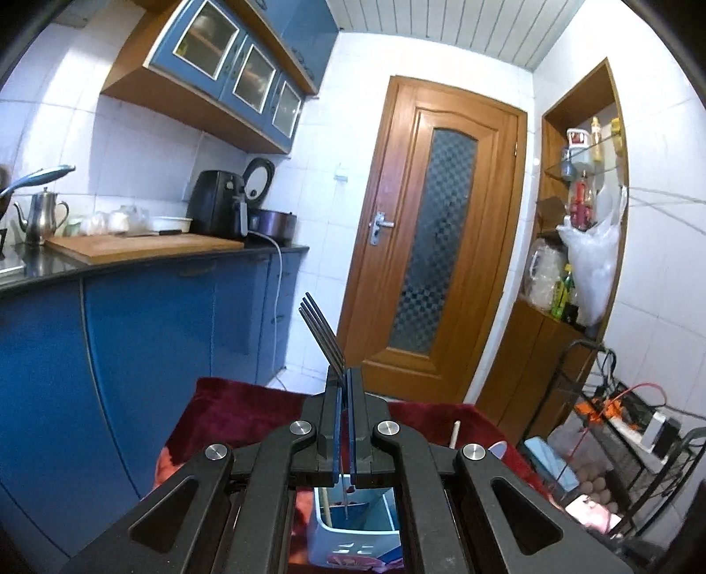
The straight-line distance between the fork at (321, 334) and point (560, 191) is 157 cm.
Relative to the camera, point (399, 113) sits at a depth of 124 cm.
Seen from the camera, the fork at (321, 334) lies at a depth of 11 cm.
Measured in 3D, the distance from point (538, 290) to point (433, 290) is 57 cm.
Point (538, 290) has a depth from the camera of 105 cm.
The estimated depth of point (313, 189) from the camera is 144 cm.
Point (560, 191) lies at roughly 102 cm from the camera.
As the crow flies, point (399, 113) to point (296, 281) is 114 cm.
